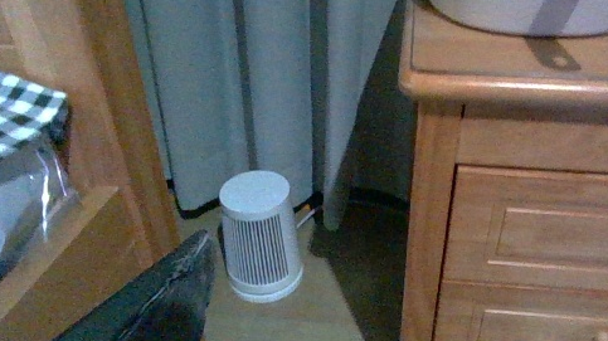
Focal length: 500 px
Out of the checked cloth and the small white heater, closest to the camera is the checked cloth.
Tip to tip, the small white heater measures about 21 centimetres.
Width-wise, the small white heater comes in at 11 centimetres.
